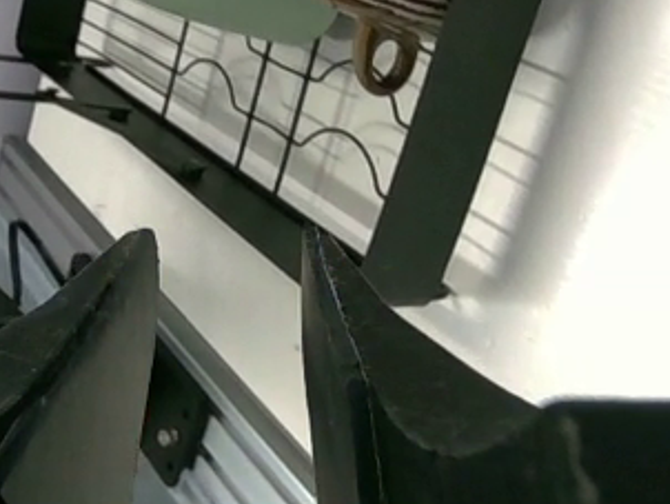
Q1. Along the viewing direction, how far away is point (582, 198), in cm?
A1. Point (582, 198) sits about 36 cm away.

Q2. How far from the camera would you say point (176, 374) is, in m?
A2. Point (176, 374) sits about 0.57 m away.

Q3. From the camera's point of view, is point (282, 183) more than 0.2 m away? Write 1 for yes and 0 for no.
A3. 1

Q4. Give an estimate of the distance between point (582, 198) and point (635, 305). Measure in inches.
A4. I get 2 in.

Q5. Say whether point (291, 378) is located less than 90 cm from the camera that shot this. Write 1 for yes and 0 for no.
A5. 1

